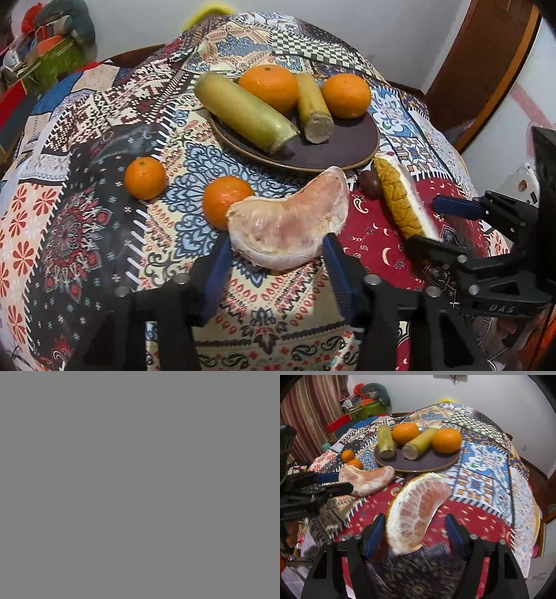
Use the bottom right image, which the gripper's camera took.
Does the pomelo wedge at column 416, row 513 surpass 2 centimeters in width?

Yes

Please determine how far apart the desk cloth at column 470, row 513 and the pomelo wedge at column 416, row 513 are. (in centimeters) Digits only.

7.2

